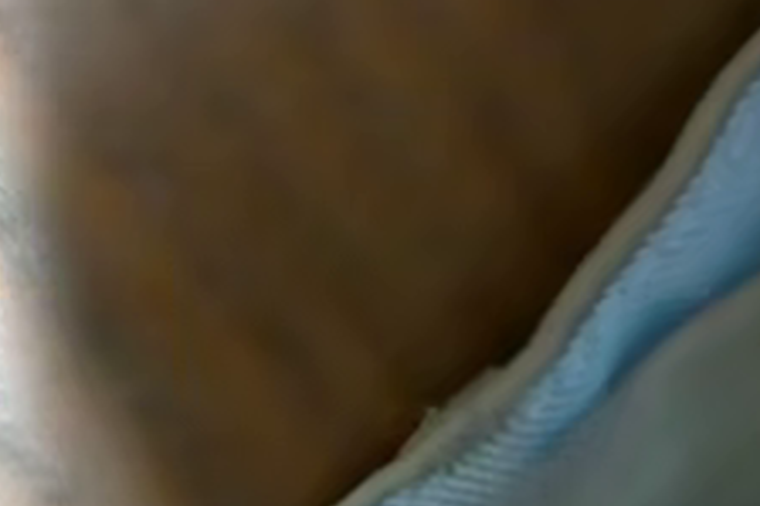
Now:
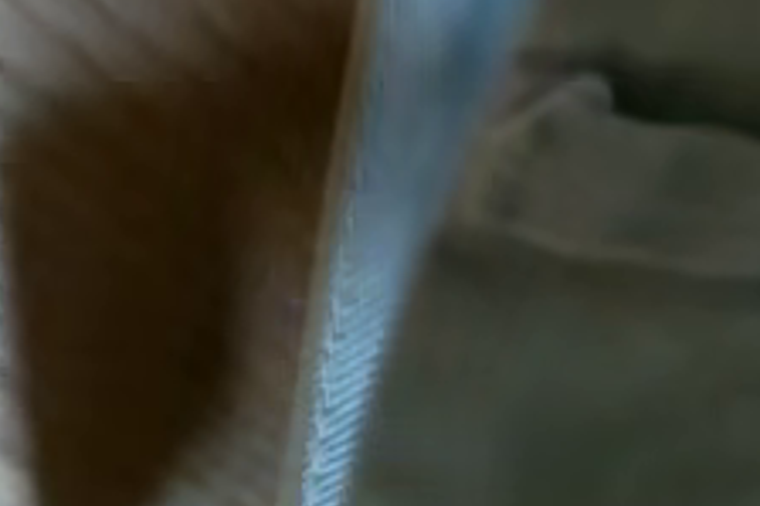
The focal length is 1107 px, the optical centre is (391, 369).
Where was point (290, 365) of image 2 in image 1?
moved
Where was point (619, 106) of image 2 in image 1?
moved
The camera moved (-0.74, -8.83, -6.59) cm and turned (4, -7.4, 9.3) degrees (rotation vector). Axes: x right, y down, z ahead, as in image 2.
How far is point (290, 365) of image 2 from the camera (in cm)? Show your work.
Same point in image 1: it moved, so can't triangulate
Estimated depth ≈ 10.3 cm
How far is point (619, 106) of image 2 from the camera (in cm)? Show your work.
Same point in image 1: it moved, so can't triangulate
Estimated depth ≈ 9.5 cm
